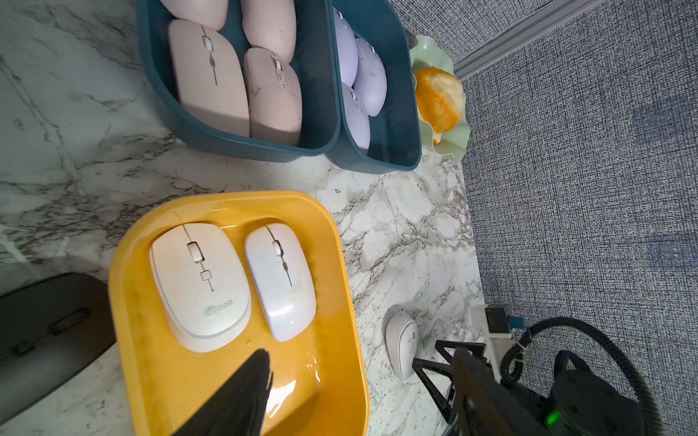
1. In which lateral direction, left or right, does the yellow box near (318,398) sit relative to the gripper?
left
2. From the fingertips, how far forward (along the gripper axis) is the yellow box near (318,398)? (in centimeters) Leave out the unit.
9.2
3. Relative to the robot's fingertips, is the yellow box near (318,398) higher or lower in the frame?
lower
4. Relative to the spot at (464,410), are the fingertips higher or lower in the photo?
higher
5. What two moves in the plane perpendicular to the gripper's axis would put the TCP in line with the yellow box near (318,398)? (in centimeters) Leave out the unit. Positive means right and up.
(-4.1, -19.0)
